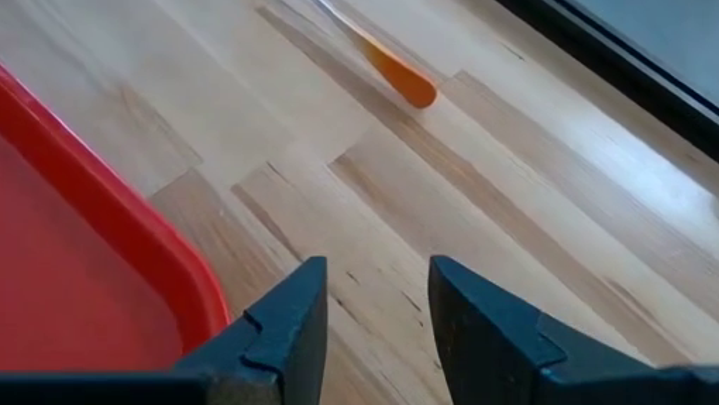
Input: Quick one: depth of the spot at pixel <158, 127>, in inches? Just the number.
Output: 9.4
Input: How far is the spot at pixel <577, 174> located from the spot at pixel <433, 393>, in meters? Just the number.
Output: 0.151
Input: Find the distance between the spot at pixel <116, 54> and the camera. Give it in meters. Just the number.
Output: 0.255
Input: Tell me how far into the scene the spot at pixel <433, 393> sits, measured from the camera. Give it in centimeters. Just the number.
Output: 20.2
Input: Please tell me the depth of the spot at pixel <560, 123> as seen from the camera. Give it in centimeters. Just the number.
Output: 28.4
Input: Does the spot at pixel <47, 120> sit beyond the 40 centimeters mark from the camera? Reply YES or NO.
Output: NO
